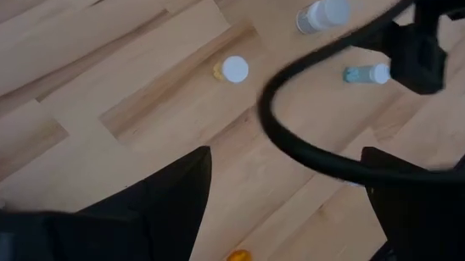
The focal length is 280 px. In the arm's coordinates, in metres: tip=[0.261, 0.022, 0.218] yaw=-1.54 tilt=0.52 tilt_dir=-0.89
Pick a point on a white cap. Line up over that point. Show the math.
White cap: pixel (235, 65)
Spot straight below the gripper: (192, 120)
Offset right in the image ≈ 0.031 m
Offset up in the image ≈ 0.057 m
Image right, in the arm's axes = (cos(yaw), sin(yaw)) = (cos(-1.54), sin(-1.54)) = (0.031, -1.000)
Image up, in the arm's axes = (-sin(yaw), cos(yaw)) = (1.000, 0.031)
Move = offset right * image right + offset up * image up = 0.031 * (0.031, -1.000) + 0.057 * (1.000, 0.031) = (0.058, -0.029) m
Goal = tip + move = (0.261, 0.022) + (0.058, -0.029) = (0.319, -0.007) m
Distance to move = sqrt(0.058^2 + (-0.029)^2) = 0.065 m
Lined up before moving (within 0.02 m)? 0.065 >= 0.02, so no
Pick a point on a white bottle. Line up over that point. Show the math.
White bottle: pixel (326, 14)
Spot straight below the gripper: (192, 120)
Offset right in the image ≈ 0.132 m
Offset up in the image ≈ 0.117 m
Image right, in the arm's axes = (cos(yaw), sin(yaw)) = (cos(-1.54), sin(-1.54)) = (0.031, -1.000)
Image up, in the arm's axes = (-sin(yaw), cos(yaw)) = (1.000, 0.031)
Move = offset right * image right + offset up * image up = 0.132 * (0.031, -1.000) + 0.117 * (1.000, 0.031) = (0.121, -0.128) m
Goal = tip + move = (0.261, 0.022) + (0.121, -0.128) = (0.382, -0.106) m
Distance to move = sqrt(0.121^2 + (-0.128)^2) = 0.176 m
Lined up before moving (within 0.02 m)? 0.176 >= 0.02, so no
